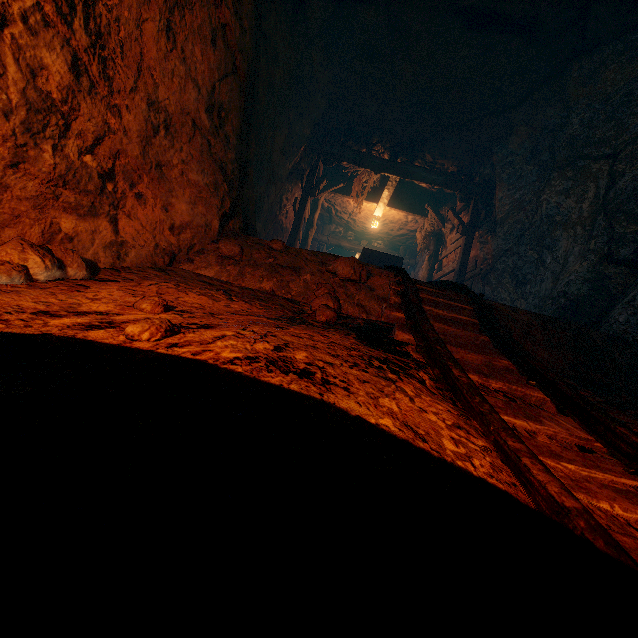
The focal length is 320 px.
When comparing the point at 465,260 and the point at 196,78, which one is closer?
the point at 196,78

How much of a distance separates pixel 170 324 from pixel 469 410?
129 cm

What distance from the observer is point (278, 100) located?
5.28 m

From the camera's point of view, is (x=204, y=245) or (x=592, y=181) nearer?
(x=204, y=245)

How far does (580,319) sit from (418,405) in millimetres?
3923

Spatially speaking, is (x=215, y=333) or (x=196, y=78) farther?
(x=196, y=78)

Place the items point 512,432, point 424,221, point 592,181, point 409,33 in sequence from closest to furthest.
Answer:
1. point 512,432
2. point 592,181
3. point 409,33
4. point 424,221

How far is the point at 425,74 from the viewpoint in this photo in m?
5.87

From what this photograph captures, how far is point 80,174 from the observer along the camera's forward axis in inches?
81.4

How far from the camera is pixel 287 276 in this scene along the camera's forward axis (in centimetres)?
300

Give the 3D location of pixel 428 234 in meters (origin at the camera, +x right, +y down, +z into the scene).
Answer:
(3.62, -2.79, 10.58)

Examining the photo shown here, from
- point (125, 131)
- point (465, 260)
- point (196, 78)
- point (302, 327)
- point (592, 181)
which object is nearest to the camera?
point (302, 327)

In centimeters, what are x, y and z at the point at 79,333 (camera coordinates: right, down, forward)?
(-93, 6, 124)

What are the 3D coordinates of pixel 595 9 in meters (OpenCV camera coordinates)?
(3.82, -4.28, 4.41)

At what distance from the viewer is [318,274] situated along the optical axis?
307 cm

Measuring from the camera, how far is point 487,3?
4602mm

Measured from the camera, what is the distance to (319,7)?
505 cm

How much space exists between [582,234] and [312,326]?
483 cm

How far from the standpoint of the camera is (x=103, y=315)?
1.49 m

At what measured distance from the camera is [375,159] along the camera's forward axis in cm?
774

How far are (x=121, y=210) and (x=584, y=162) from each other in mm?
6418

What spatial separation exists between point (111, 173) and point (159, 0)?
1.23m

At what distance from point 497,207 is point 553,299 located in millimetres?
3771
